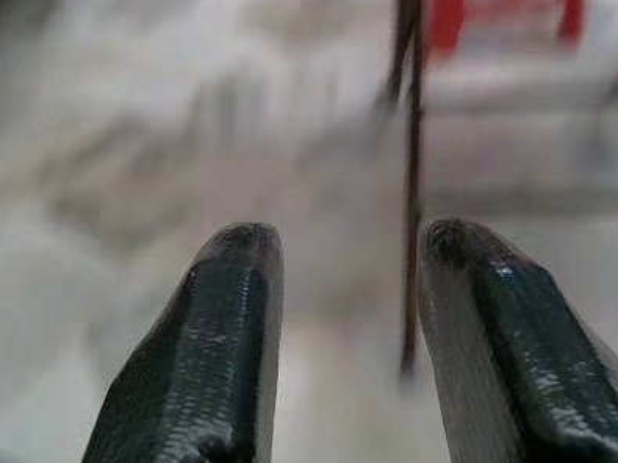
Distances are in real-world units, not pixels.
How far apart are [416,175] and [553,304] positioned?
2.669 ft

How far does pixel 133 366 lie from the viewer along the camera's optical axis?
0.214ft

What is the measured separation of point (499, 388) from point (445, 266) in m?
0.03

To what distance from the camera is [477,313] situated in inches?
2.83

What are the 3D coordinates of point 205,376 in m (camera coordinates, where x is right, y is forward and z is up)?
(-0.010, 0.061, -0.014)

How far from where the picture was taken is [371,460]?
84.1cm

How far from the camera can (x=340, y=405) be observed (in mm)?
884

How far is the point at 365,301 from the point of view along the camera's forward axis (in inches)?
38.39

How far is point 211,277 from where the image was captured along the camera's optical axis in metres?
0.07

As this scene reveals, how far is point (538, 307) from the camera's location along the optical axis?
0.227ft

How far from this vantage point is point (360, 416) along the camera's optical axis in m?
0.87

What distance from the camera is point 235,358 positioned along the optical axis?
6.3cm

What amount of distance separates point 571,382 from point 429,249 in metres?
0.04

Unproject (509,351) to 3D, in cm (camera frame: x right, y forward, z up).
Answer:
(2.0, 6.5, -1.2)

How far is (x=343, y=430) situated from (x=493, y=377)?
837 mm

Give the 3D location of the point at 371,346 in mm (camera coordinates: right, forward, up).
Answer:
(90, 931, -165)
